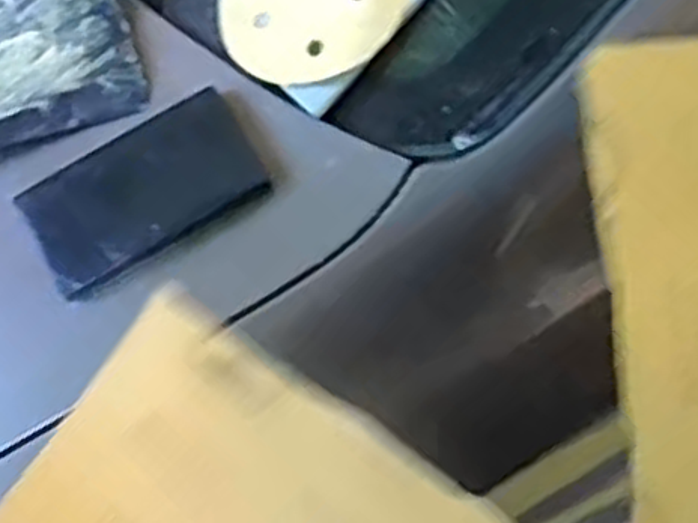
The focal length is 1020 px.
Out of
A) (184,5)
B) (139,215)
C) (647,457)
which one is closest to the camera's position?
(647,457)

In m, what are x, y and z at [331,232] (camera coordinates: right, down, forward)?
(-0.011, -0.017, 0.616)

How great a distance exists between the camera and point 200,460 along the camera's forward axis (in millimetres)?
392

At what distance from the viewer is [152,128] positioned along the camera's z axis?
61.0 centimetres

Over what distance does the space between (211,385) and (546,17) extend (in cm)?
34.2

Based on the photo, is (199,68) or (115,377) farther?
(199,68)

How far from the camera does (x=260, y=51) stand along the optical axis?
623 mm

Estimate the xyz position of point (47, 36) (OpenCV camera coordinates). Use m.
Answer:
(-0.187, -0.139, 0.627)

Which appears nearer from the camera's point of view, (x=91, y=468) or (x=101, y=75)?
(x=91, y=468)

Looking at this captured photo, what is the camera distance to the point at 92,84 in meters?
0.629

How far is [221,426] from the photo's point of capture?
394mm

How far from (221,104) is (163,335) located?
10.13 inches

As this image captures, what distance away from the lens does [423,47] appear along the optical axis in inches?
24.66

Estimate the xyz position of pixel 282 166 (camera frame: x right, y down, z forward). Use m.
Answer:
(-0.041, -0.057, 0.616)

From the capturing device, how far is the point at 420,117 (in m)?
0.627

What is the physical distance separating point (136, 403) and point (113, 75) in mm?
302

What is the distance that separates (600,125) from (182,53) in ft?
1.080

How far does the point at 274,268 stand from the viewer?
2.014 feet

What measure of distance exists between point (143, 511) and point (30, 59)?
0.347 metres

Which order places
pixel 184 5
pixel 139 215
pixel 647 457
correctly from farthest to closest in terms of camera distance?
pixel 184 5 → pixel 139 215 → pixel 647 457

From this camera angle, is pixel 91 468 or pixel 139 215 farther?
pixel 139 215

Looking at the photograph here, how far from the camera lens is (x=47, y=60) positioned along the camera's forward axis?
62.6 cm

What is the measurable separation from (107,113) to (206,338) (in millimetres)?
281
